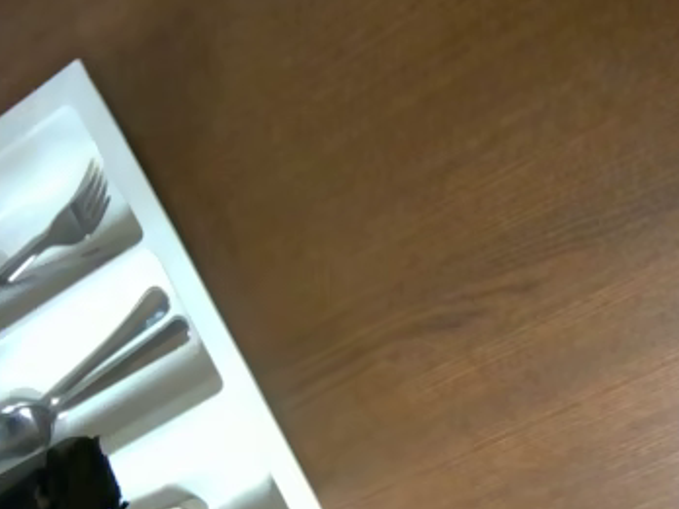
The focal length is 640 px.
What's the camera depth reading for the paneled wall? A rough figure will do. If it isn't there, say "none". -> none
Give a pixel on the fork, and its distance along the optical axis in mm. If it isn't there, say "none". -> x=32, y=252, 468 mm
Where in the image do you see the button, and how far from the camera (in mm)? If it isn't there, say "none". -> none
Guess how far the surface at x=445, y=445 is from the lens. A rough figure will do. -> 395 mm
